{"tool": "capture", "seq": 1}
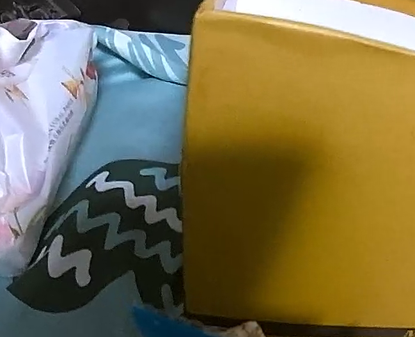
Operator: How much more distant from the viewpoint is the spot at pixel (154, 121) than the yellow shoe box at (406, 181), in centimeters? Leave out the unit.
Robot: 19.2
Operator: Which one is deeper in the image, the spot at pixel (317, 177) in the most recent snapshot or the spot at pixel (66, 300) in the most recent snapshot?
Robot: spot at pixel (66, 300) in the most recent snapshot
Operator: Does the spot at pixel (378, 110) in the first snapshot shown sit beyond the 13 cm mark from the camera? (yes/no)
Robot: No.
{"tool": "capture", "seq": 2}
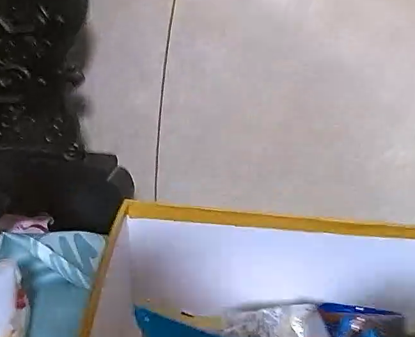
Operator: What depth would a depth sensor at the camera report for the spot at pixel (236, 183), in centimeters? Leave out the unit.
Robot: 47.7
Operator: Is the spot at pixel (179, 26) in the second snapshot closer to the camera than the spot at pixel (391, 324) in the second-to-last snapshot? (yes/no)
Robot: No.
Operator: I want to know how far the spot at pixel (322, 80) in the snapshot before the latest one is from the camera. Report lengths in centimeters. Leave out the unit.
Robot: 8.3
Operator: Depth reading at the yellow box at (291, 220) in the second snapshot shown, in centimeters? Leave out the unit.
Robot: 32.2
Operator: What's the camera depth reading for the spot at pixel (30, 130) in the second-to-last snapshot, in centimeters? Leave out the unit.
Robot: 19.8
